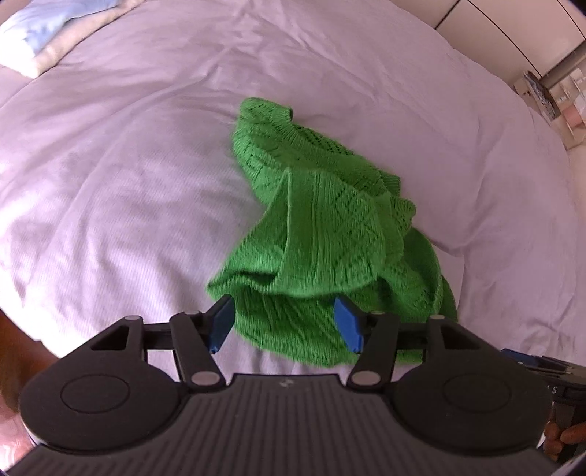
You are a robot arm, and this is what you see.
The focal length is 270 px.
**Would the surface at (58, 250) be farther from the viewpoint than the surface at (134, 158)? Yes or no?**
No

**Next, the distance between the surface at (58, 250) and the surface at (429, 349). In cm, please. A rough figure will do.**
36 centimetres

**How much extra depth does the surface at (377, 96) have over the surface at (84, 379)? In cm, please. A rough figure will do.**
45 centimetres

